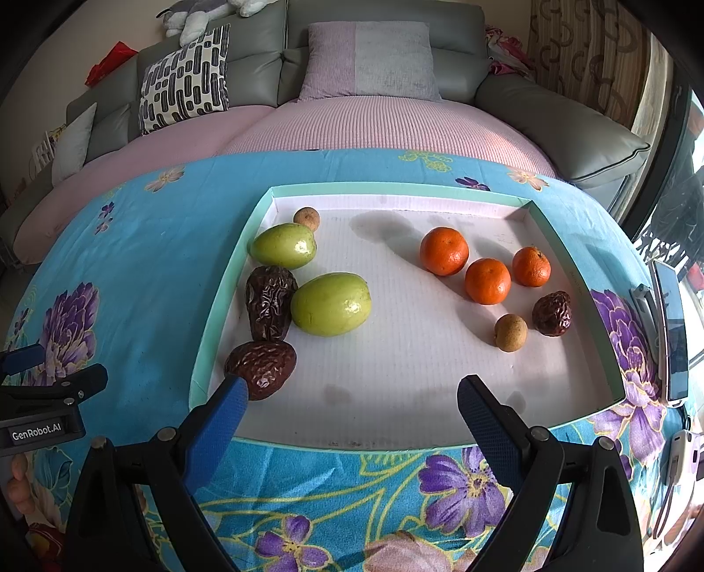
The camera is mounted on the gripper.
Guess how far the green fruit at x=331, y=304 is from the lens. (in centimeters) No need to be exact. 16cm
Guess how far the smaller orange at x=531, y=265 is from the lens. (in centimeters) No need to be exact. 19cm
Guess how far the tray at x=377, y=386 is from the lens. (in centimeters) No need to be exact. 16cm
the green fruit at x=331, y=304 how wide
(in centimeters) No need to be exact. 5cm
